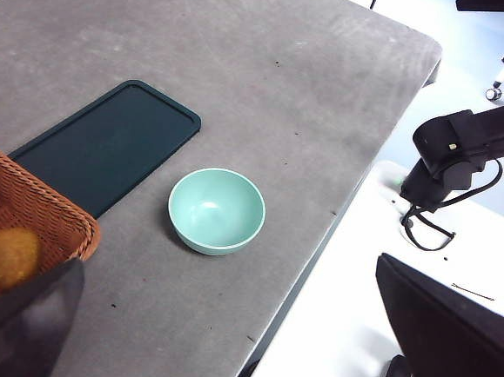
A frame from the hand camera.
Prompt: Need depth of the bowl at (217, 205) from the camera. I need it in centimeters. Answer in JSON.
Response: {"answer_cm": 54.1}

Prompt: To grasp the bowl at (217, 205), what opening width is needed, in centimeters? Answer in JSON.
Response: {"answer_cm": 11.9}

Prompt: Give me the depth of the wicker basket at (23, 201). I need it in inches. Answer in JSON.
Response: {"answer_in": 18.9}

